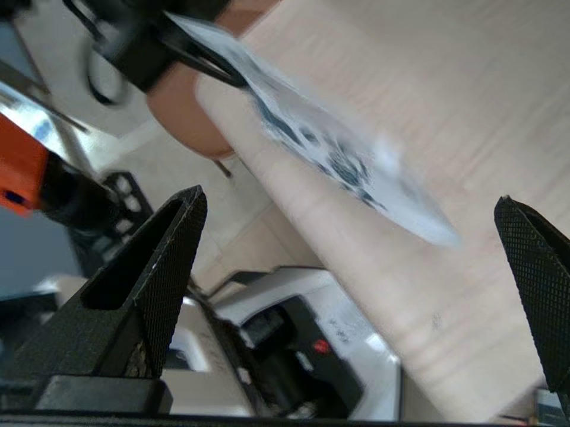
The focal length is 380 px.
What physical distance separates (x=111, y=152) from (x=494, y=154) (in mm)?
1923

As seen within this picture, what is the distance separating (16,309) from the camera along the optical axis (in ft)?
1.09

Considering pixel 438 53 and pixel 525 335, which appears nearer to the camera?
pixel 525 335

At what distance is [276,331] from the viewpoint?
95.4cm

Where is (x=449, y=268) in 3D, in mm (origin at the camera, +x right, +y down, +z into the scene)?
(124, 41, 276)

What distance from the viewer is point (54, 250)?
1.10m

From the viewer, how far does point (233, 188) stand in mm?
1478

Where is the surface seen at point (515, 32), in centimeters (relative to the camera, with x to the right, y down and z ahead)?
(20.6, -16.2, 32.2)

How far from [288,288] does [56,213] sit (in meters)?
0.51

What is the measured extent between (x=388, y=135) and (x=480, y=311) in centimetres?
17.0

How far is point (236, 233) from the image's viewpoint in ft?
4.58

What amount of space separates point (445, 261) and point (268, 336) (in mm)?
749

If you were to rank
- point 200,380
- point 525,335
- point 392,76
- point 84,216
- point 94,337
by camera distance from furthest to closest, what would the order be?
1. point 84,216
2. point 200,380
3. point 392,76
4. point 525,335
5. point 94,337

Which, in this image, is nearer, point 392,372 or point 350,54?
point 350,54

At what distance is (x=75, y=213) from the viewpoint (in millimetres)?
639

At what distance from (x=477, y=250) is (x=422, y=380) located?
10.4 centimetres

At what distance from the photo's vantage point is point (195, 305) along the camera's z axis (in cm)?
58.1

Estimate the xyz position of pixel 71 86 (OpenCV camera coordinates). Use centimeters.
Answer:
(-123.0, -73.9, 233.2)

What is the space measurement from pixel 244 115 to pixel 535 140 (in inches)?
11.47

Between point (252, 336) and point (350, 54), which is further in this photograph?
point (252, 336)

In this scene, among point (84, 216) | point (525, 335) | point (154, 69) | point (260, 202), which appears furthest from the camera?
point (260, 202)

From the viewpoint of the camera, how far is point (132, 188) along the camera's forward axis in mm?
723

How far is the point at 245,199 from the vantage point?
1.43 m
